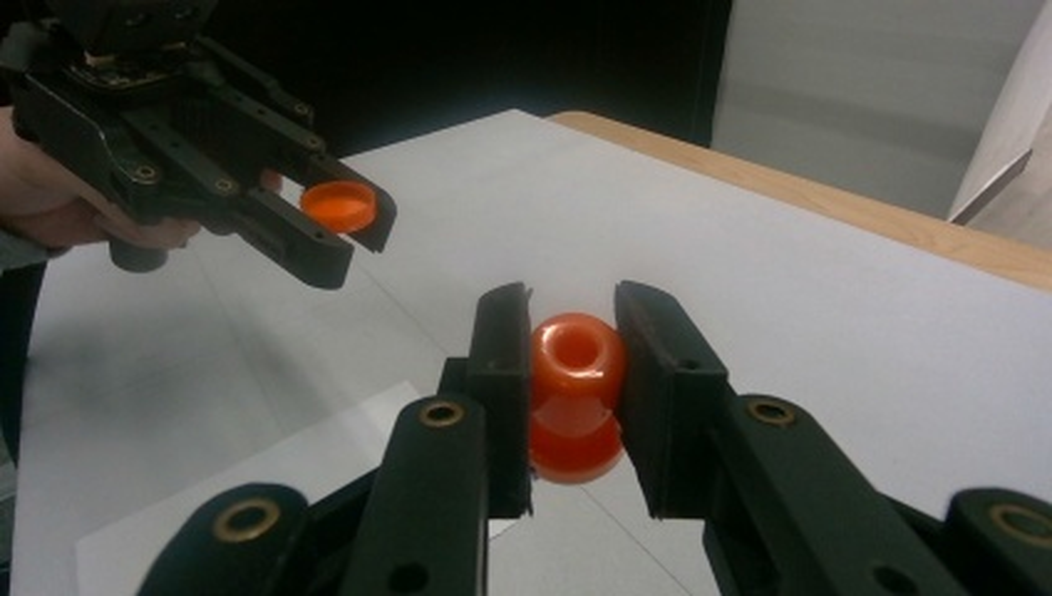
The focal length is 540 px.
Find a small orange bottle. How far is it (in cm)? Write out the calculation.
Position in the image: (579, 348)
Endpoints: (574, 483), (579, 314)
Apparent size = √((579 − 574)² + (483 − 314)²) = 169 px
Physical size ≈ 3.0 cm
Depth = focal length × physical size ÷ apparent size = 540 × 3.0 ÷ 169 = 9.6 cm
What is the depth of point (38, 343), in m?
0.33
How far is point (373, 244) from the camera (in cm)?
21.5
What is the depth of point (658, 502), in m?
0.08
